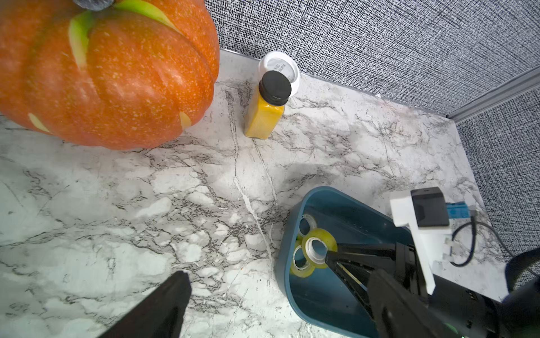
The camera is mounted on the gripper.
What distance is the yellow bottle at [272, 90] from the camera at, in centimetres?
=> 23.7 cm.
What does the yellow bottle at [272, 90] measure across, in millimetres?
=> 46 mm.
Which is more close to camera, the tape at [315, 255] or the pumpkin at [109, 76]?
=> The pumpkin.
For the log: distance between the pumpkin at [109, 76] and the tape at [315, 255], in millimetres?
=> 292 mm.
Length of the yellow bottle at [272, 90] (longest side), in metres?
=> 0.102 m.
